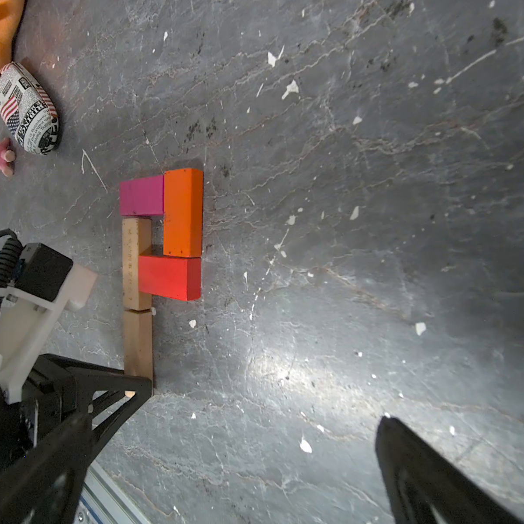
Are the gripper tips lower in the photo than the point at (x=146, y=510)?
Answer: No.
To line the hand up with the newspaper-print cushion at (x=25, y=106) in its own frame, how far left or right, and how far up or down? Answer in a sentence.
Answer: It's 258 millimeters left and 88 millimeters up in the gripper's frame.
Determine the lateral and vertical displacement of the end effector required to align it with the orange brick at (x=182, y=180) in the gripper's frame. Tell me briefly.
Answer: The gripper should go 43 millimeters left and 42 millimeters up.
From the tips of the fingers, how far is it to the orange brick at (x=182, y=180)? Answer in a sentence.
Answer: The distance from the fingertips to the orange brick at (x=182, y=180) is 165 millimeters.
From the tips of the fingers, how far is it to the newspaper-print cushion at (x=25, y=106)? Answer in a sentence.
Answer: The distance from the fingertips to the newspaper-print cushion at (x=25, y=106) is 425 millimeters.
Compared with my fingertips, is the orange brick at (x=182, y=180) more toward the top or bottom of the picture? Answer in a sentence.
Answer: The orange brick at (x=182, y=180) is nearer the top of the picture than the fingertips.
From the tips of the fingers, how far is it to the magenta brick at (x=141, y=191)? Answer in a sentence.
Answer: The distance from the fingertips to the magenta brick at (x=141, y=191) is 199 millimeters.
